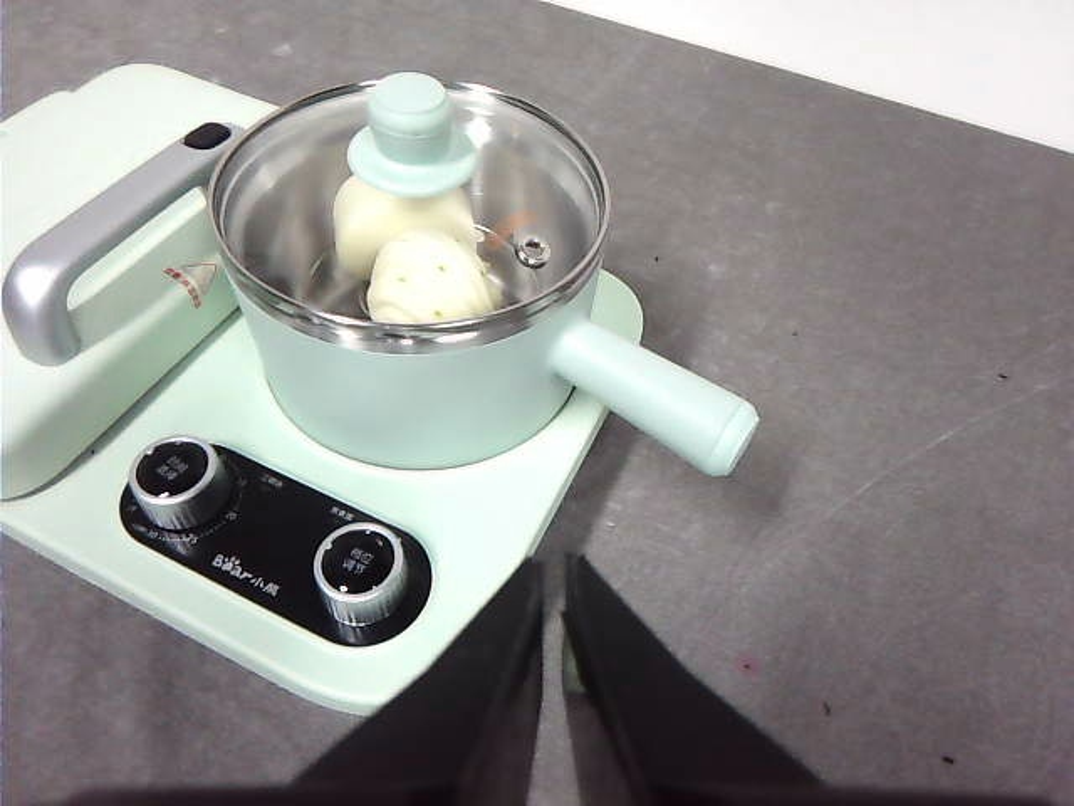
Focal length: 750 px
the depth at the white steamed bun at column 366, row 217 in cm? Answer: 33.1 cm
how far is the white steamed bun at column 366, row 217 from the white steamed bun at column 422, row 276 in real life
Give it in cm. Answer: 5.1 cm
